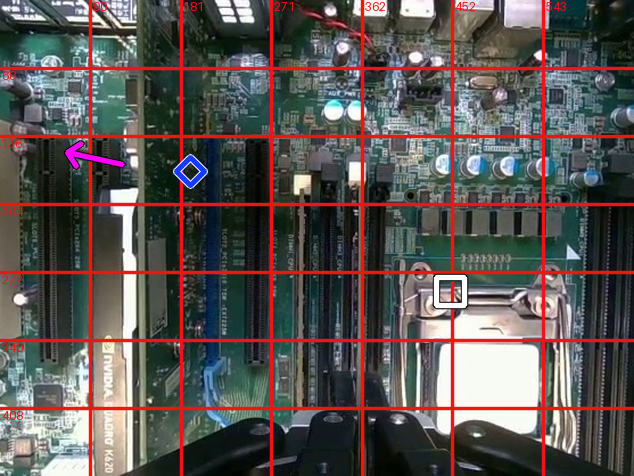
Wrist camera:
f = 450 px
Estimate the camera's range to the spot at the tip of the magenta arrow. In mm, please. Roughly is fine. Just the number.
181
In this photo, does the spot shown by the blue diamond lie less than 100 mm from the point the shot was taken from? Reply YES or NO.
NO.
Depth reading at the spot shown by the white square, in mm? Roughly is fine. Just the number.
184
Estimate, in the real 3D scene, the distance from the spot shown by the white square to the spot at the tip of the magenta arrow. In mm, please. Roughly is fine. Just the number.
165
